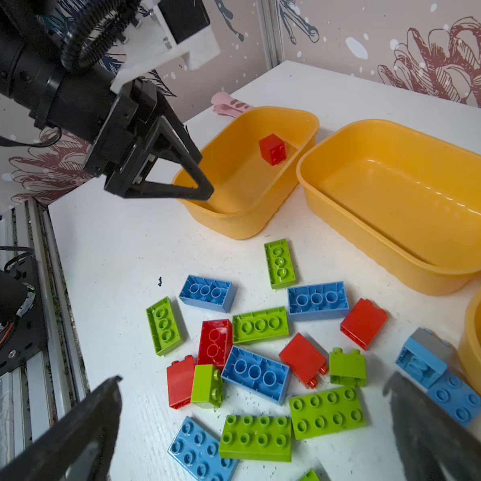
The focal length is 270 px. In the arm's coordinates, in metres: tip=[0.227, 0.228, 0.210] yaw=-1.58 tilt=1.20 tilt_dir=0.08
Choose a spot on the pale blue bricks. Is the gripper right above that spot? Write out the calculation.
Pale blue bricks: at (431, 358)
Spot straight below the gripper: (302, 450)
Offset right in the image ≈ 0.115 m
Offset up in the image ≈ 0.049 m
Image right, in the arm's axes = (cos(yaw), sin(yaw)) = (cos(-1.58), sin(-1.58)) = (-0.009, -1.000)
Image up, in the arm's axes = (-sin(yaw), cos(yaw)) = (1.000, -0.009)
Move = offset right × image right + offset up × image up = 0.115 × (-0.009, -1.000) + 0.049 × (1.000, -0.009) = (0.048, -0.115) m
Target = tip + move = (0.227, 0.228) + (0.048, -0.115) = (0.275, 0.113) m
Length of the move = √(0.048² + (-0.115)²) = 0.125 m
Lined up (within 0.02 m)? 0.125 ≥ 0.02, so no
